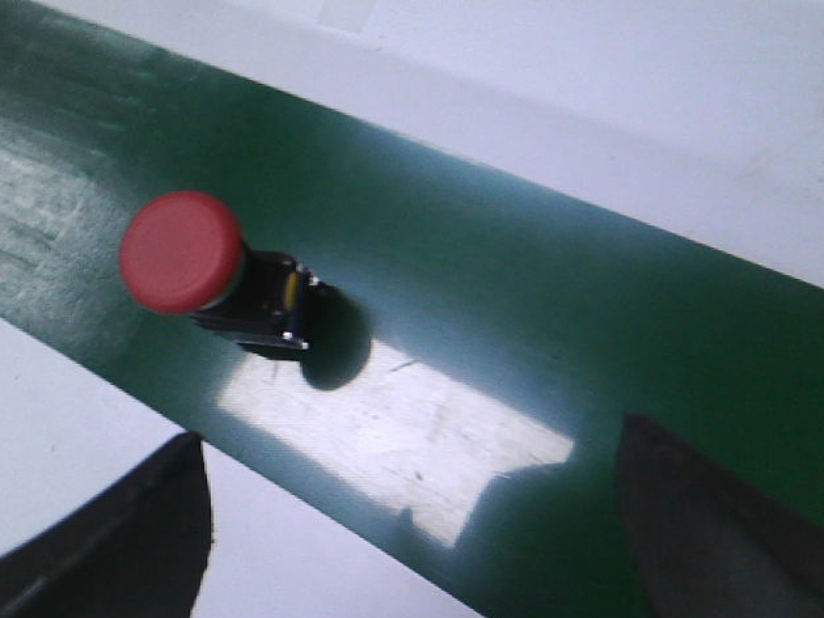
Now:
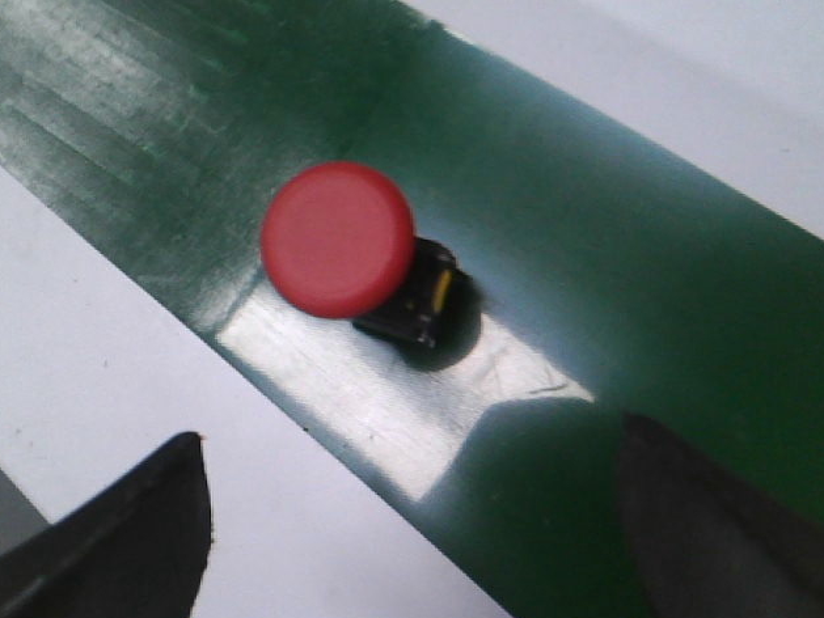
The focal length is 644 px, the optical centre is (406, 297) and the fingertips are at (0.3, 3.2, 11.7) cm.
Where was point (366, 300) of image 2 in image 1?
[205, 292]
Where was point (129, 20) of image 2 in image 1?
[23, 128]
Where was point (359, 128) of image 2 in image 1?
[224, 184]
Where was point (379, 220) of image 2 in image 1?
[210, 229]
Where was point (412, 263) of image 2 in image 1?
[243, 260]
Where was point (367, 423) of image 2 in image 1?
[259, 425]
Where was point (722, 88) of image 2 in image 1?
[552, 116]
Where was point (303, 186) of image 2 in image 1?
[148, 214]
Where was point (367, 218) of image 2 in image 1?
[200, 228]
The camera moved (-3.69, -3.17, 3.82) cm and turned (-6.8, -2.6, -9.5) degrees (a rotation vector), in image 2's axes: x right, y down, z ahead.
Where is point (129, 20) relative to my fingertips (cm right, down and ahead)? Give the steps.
Match in image 1: (23, 128)
Lens distortion: small
With the camera's turn undone = (23, 128) rotated by (6.8, 2.6, 9.5) degrees = (85, -12)
Shift in x = 85 - 129 = -44 px
Pixels from centre = 85 - 406 = -321 px
Depth = (focal length · move right - pixels from centre · move ahead) / shift = (644 · (-3.69) - (-321) · 3.82) / (-44) = (-2376.36 - (-1226.22)) / (-44) = -1150.14 / (-44) = 26.1 cm
Right of the camera ≈ -11.1 cm
Down from the camera ≈ -11.1 cm
From the fingertips = (right, down, depth) - fingertips = (-11.1, -11.1, 26.1) - (0.3, 3.2, 11.7) = (-11.4, -14.3, 14.4) cm
If I closed now, would that point be between the fingertips? no
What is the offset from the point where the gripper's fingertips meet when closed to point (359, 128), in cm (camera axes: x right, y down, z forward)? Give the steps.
Match in image 1: (224, 184)
Lens distortion: small
With the camera's turn undone = (224, 184) rotated by (6.8, 2.6, 9.5) degrees = (278, 78)
Shift in x = 278 - 359 = -81 px
Pixels from centre = 278 - 406 = -128 px
Depth = (focal length · move right - pixels from centre · move ahead) / shift = (644 · (-3.69) - (-128) · 3.82) / (-81) = (-2376.36 - (-488.96)) / (-81) = -1887.4 / (-81) = 23.3 cm
Right of the camera = (x - centre x) · depth / focal length = (359 - 406) · 23.3 / 644 = -1.7 cm
Down from the camera = (y - centre y) · depth / focal length = (128 - 297) · 23.3 / 644 = -6.1 cm
From the fingertips = (right, down, depth) - fingertips = (-1.7, -6.1, 23.3) - (0.3, 3.2, 11.7) = (-2.0, -9.3, 11.6) cm
If I closed now, would that point be between the fingertips? no
